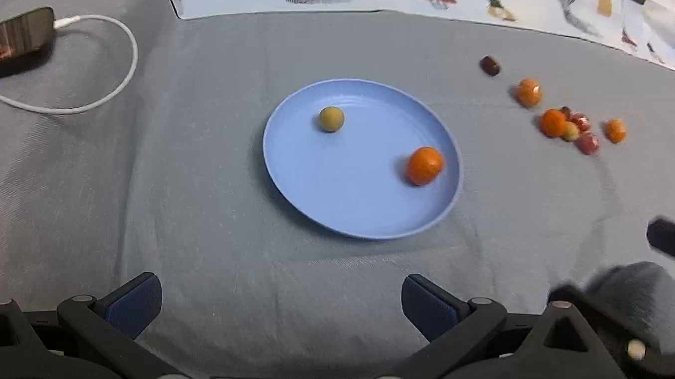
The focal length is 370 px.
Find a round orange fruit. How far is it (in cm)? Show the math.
Pixel: (426, 162)
Edges: (411, 155), (436, 176)
Size in the image = √((436 − 411)² + (176 − 155)²) = 33 px
Real size ≈ 3.1 cm
Depth = focal length × real size / size in the image = 370 × 3.1 / 33 = 34.8 cm
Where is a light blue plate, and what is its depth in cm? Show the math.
Pixel: (345, 180)
Edges: (265, 126), (459, 191)
Size in the image = √((459 − 265)² + (191 − 126)²) = 205 px
Real size ≈ 19.7 cm
Depth = focal length × real size / size in the image = 370 × 19.7 / 205 = 35.6 cm
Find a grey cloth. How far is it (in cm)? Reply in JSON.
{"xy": [39, 211], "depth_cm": 20.0}
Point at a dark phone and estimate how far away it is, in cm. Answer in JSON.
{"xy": [9, 47], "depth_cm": 21.4}
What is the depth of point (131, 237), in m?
0.312
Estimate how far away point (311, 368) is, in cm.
26.3
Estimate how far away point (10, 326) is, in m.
0.071
